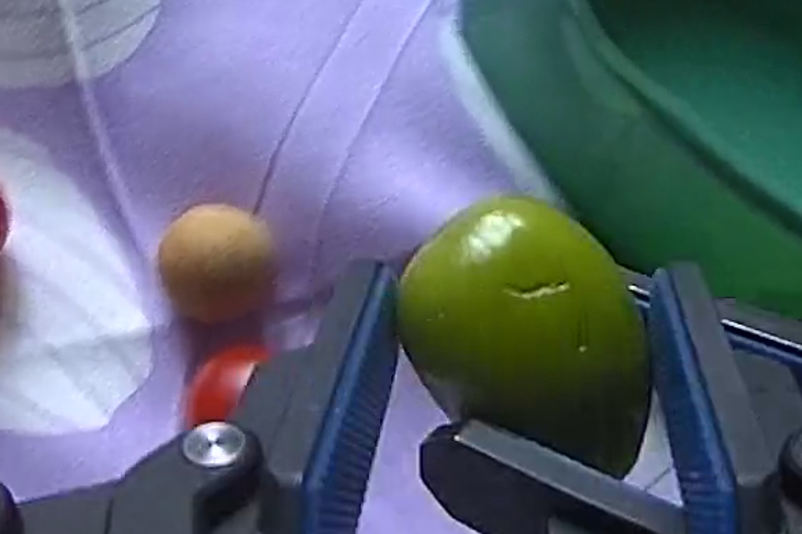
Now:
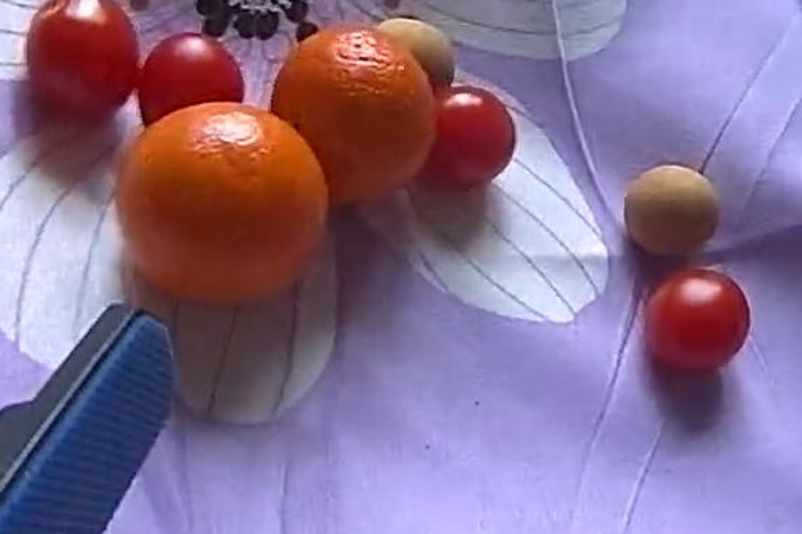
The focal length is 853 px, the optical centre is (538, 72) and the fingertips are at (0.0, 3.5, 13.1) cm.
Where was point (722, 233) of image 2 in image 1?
[291, 278]
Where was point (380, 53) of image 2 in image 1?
out of view
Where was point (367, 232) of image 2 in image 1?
out of view
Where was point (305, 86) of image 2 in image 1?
out of view
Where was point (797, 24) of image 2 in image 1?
out of view
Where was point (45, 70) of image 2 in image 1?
out of view
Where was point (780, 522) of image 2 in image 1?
out of view
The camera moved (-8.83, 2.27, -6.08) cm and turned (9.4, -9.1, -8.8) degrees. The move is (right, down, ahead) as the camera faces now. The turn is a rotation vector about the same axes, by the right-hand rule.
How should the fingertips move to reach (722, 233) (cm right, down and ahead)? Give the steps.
Same point in image 1: (291, 278)
Lens distortion: large, but it has little effect on this depth
Corrected for the turn = (291, 278) rotated by (-9.4, 9.1, 8.8) degrees = (384, 391)
Shift in x = 384 - 722 = -338 px
Pixels from centre = 384 - 538 = -154 px
Depth = (focal length * move right - pixels from centre * move ahead) / shift = (853 * (-8.83) - (-154) * (-6.08)) / (-338) = (-7531.99 - 936.32) / (-338) = -8468.31 / (-338) = 25.1 cm
Right of the camera: about 5.6 cm
Down from the camera: about 4.9 cm
Offset = (right, down, depth) - fingertips = (5.6, 4.9, 25.1) - (0.0, 3.5, 13.1) = (5.6, 1.4, 12.0) cm
Is that point where the fingertips would close? no
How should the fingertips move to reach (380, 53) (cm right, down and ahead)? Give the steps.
Same point in image 1: out of view, so can't triangulate
Estimated depth: about 19.6 cm
Right of the camera = (x - centre x) * depth / focal length = (380 - 538) * 19.6 / 853 = -3.6 cm
Down from the camera = (y - centre y) * depth / focal length = (53 - 72) * 19.6 / 853 = -0.4 cm
Offset = (right, down, depth) - fingertips = (-3.6, -0.4, 19.6) - (0.0, 3.5, 13.1) = (-3.6, -3.9, 6.5) cm
Is that point where the fingertips would close? no
